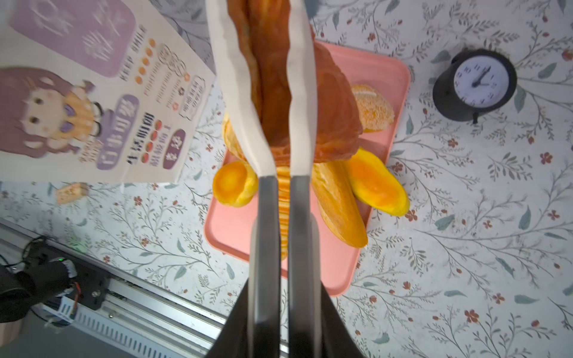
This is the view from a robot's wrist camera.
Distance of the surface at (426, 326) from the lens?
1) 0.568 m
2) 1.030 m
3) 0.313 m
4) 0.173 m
3
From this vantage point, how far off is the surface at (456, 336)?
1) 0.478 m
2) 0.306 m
2
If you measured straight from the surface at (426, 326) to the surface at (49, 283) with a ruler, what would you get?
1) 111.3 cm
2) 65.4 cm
2
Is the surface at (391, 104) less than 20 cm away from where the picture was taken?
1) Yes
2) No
2
